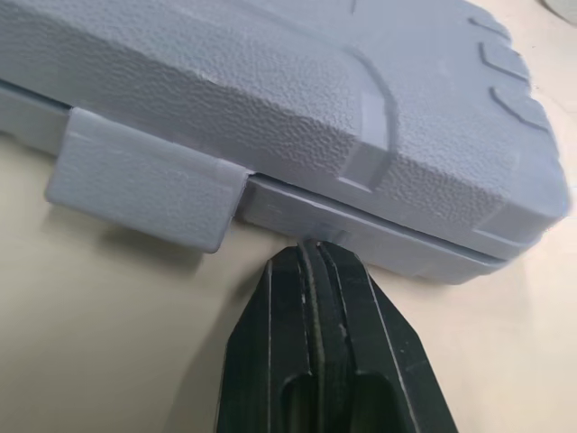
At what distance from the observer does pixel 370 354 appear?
5.7cm

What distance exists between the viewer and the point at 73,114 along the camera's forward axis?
0.07 m

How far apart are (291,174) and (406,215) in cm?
3.0

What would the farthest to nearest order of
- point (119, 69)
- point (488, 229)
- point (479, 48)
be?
point (479, 48) > point (488, 229) > point (119, 69)

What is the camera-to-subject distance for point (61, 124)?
0.07 metres

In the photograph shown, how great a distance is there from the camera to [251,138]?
0.07 meters

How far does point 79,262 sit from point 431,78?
96 mm

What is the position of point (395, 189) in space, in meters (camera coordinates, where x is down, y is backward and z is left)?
(-0.006, -0.078, -0.023)

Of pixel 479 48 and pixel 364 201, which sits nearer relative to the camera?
pixel 364 201

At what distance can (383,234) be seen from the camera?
0.296 feet

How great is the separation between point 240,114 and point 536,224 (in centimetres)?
7.3

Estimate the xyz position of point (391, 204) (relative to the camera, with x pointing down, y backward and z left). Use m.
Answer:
(-0.003, -0.082, -0.024)

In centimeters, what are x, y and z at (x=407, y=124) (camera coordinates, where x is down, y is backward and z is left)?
(-2.0, -7.5, -2.5)

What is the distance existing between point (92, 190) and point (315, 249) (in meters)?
0.05

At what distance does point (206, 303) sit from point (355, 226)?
42 mm

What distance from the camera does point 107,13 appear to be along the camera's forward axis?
61 millimetres

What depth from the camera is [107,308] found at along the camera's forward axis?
81 millimetres

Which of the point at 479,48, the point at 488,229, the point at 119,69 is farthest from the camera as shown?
the point at 479,48

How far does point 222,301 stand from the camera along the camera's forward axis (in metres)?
0.09

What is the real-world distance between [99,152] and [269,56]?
38mm

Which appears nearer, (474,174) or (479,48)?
(474,174)

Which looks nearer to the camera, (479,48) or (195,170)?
(195,170)

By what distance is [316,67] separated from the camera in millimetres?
71
